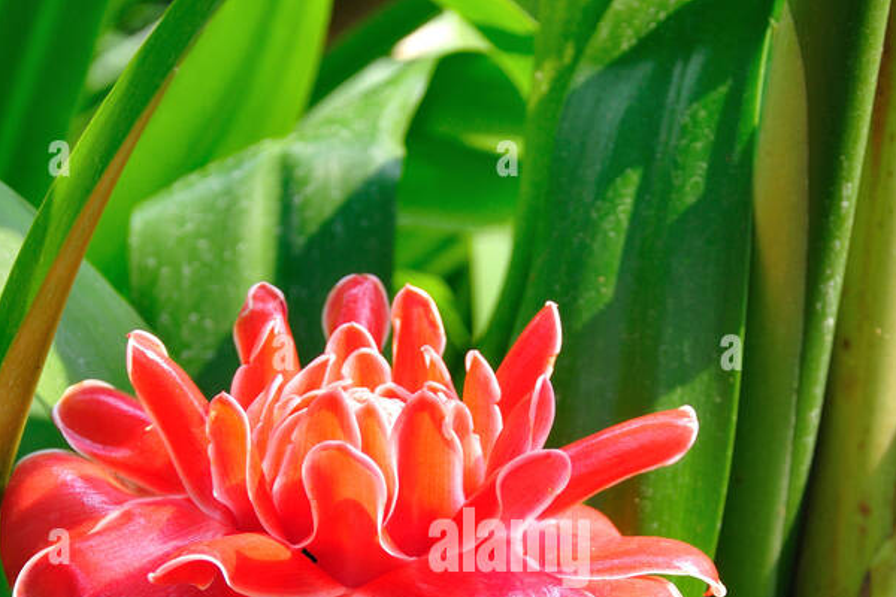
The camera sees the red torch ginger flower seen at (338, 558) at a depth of 43.3 centimeters.
